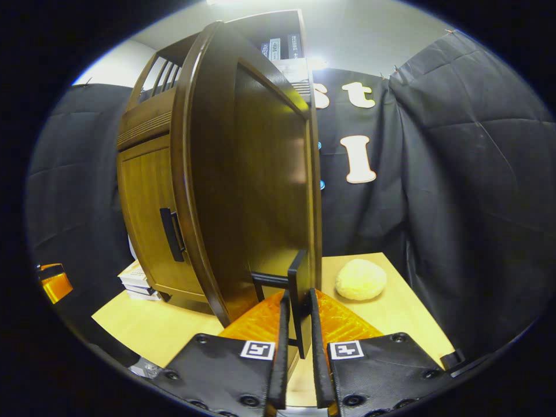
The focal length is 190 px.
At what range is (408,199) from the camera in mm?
852

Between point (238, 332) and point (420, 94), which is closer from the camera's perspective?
point (238, 332)

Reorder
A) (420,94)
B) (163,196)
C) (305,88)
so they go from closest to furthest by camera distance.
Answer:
1. (305,88)
2. (163,196)
3. (420,94)

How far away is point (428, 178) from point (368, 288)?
2.306ft

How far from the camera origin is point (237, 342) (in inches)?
2.49

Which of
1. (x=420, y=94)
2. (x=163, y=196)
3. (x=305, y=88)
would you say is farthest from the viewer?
(x=420, y=94)

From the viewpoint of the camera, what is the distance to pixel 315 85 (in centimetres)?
90.6

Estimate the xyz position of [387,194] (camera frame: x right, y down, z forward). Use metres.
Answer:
(0.626, -0.094, 0.929)

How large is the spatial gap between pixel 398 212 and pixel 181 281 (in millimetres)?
1114

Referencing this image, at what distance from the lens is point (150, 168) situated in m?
0.375

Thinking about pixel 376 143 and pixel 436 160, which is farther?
pixel 376 143

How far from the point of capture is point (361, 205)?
0.954 m

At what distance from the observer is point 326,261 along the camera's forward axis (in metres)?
0.808

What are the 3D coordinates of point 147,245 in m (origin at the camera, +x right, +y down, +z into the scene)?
(-0.391, 0.118, 0.442)

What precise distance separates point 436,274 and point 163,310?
123.9 centimetres

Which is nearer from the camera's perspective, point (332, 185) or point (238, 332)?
point (238, 332)

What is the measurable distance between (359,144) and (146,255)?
3.722ft

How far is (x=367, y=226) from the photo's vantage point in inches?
38.40

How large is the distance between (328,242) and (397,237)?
43.6 centimetres

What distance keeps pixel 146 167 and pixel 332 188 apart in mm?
863

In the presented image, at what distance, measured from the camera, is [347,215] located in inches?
38.42

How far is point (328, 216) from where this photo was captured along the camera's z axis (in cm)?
99.3

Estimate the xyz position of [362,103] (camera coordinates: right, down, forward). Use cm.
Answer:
(50.5, -75.9, 89.7)
